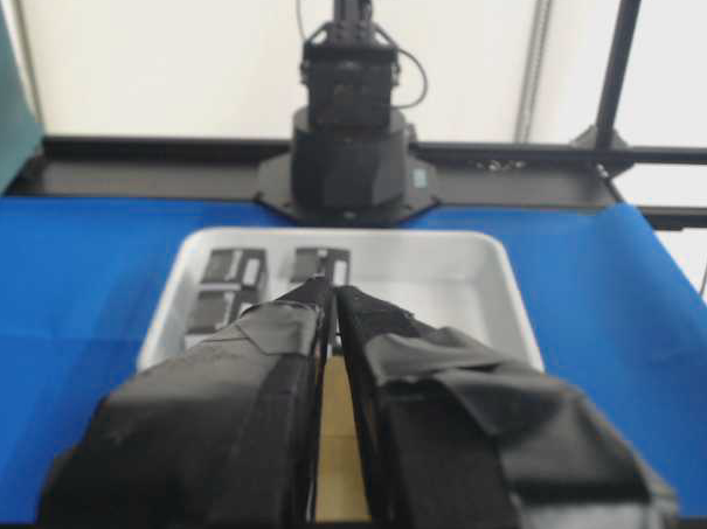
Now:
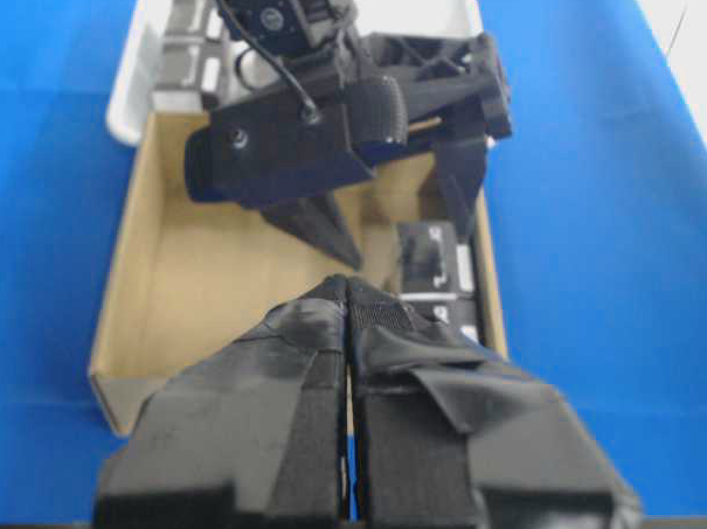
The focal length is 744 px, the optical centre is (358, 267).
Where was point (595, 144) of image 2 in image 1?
[643, 386]
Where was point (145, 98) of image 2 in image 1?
[177, 340]
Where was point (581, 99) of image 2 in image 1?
[622, 342]
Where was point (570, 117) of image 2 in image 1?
[613, 360]
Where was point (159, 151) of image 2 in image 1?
hidden
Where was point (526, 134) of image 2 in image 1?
[568, 378]
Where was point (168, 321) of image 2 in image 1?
out of view
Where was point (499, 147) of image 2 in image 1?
hidden
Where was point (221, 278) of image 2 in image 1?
out of view
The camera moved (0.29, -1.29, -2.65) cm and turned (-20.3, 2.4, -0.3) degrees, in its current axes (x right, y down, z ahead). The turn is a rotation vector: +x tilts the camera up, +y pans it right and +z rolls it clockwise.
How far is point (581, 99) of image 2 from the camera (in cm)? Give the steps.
Same point in image 1: (622, 342)
Lens distortion: small
With the camera's turn undone = (622, 342) rotated by (20.3, -2.4, 0.3) degrees = (594, 76)
Parallax in y = 76 - 99 = -23 px
Pixels from centre = 76 - 267 = -191 px
Depth = (focal length * move down - pixels from centre * move ahead) / parallax = (744 * (-1.29) - (-191) * (-2.65)) / (-23) = (-959.76 - 506.15) / (-23) = -1465.91 / (-23) = 63.7 cm
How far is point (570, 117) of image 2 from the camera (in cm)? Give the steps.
Same point in image 1: (613, 360)
Lens distortion: small
With the camera's turn undone = (613, 360) rotated by (20.3, -2.4, 0.3) degrees = (583, 95)
Parallax in y = 95 - 117 = -22 px
Pixels from centre = 95 - 267 = -172 px
Depth = (focal length * move down - pixels from centre * move ahead) / parallax = (744 * (-1.29) - (-172) * (-2.65)) / (-22) = (-959.76 - 455.8) / (-22) = -1415.56 / (-22) = 64.3 cm
